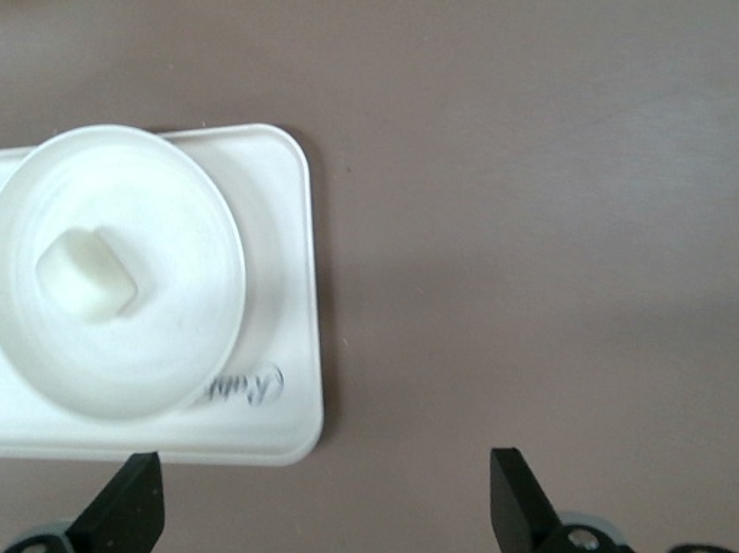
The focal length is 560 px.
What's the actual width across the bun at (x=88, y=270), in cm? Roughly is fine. Around 6 centimetres
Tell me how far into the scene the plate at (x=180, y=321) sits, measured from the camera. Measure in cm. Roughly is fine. Around 37 centimetres
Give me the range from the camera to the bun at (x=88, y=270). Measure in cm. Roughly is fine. Around 36 centimetres
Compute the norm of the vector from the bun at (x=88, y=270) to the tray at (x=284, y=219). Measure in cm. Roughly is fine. Around 13 centimetres
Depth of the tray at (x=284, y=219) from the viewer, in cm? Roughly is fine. Around 36 centimetres
